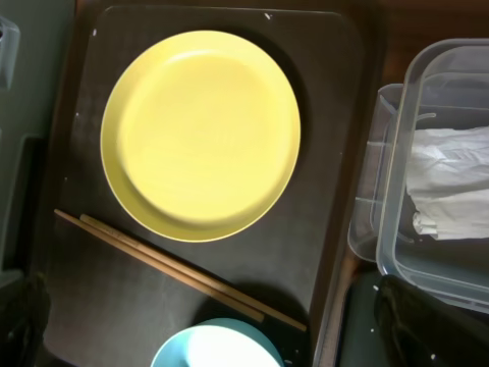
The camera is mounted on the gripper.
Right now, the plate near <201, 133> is 9.0 in from the gripper tips.
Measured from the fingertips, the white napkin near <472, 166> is 9.4 in away.
